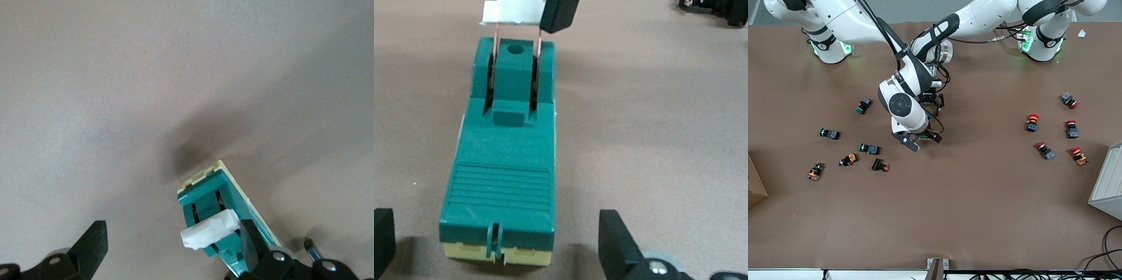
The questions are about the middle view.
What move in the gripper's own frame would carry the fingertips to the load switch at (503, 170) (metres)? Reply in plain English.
0.004 meters right, 0.034 meters up and 0.018 meters back.
